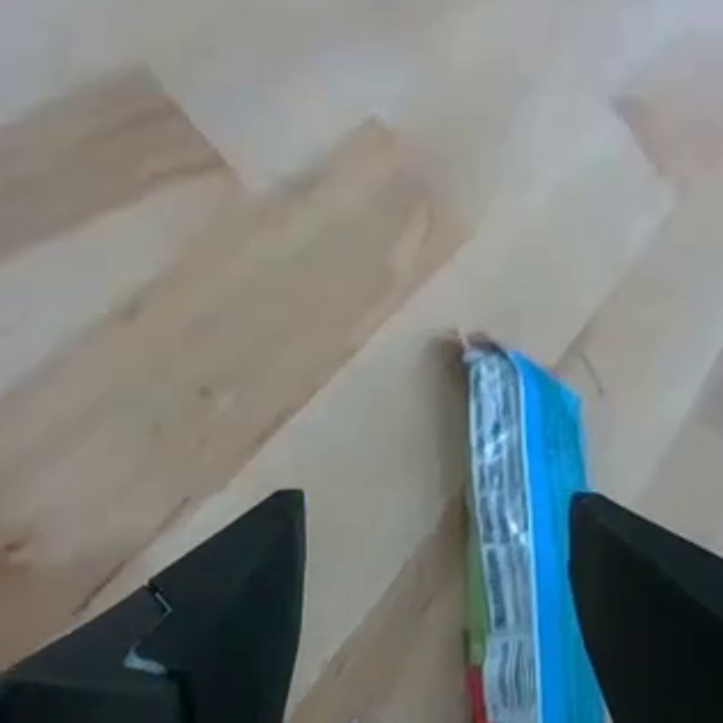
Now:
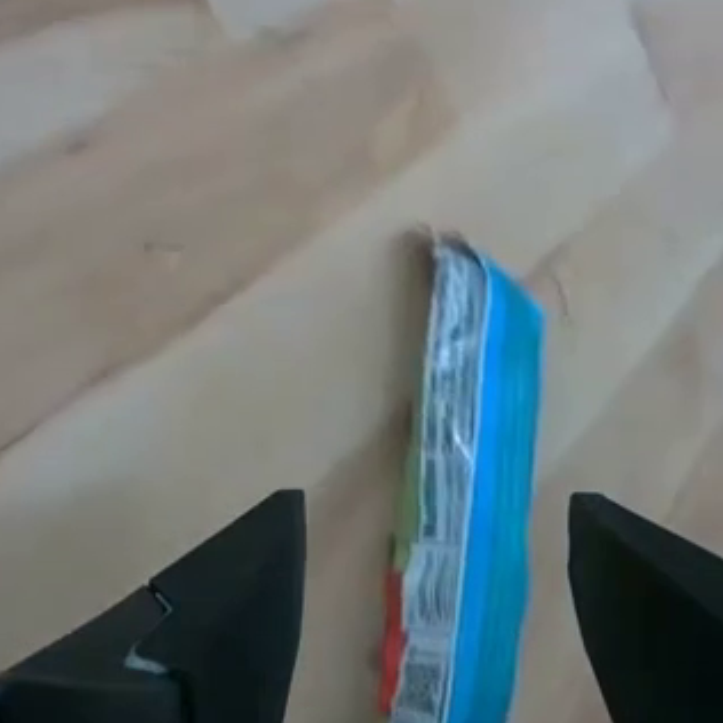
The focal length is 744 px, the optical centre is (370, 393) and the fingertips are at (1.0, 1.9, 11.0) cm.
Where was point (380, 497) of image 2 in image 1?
[449, 594]
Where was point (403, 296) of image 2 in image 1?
[441, 401]
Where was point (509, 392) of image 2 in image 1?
[555, 474]
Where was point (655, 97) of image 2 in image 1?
[651, 174]
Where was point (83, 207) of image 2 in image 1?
[140, 365]
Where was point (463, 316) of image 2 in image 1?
[500, 411]
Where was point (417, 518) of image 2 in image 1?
[487, 610]
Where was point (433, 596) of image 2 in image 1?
[513, 685]
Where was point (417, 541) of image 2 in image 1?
[490, 632]
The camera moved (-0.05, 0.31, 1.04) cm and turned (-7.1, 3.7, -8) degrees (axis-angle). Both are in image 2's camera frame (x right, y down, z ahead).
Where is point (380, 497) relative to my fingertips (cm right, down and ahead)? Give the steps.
In image 1: (449, 594)
Lens distortion: small
Without the rotation = (449, 594) rotated by (7.1, -3.7, 8) degrees = (378, 503)
Disparity in y = 503 - 497 = 6 px, too small to triangulate
Depth by eye ≈ 17.4 cm
Right of the camera = (x - centre x) × depth / focal length = (380 - 370) × 17.4 / 744 = 0.2 cm
Down from the camera = (y - centre y) × depth / focal length = (497 - 393) × 17.4 / 744 = 2.4 cm
Offset = (right, down, depth) - fingertips = (0.2, 2.4, 17.4) - (1.0, 1.9, 11.0) = (-0.8, 0.5, 6.4) cm
If I closed now, would that point be between the fingertips? no
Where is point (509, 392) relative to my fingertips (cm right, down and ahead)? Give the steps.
In image 1: (555, 474)
Lens distortion: small, but there's too little parallax to triangulate reliably
Depth by eye ≈ 16.5 cm
Right of the camera = (x - centre x) × depth / focal length = (509 - 370) × 16.5 / 744 = 3.1 cm
Down from the camera = (y - centre y) × depth / focal length = (392 - 393) × 16.5 / 744 = 0.0 cm
Offset = (right, down, depth) - fingertips = (3.1, 0.0, 16.5) - (1.0, 1.9, 11.0) = (2.1, -1.9, 5.5) cm
If I closed now, would that point be between the fingertips? no
